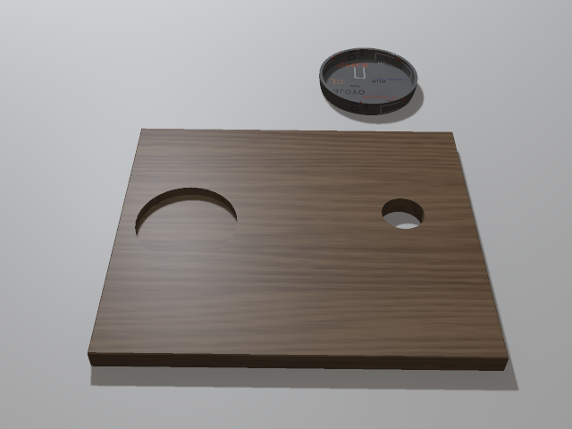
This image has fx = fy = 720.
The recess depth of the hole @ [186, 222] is 0.005m.
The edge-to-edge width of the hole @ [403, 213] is 0.021m.
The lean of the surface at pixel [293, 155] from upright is 90 deg.
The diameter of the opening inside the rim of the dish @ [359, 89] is 0.056m.
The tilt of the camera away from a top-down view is 45 deg.
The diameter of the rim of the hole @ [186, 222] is 0.049m.
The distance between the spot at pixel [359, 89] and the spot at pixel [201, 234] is 0.150m.
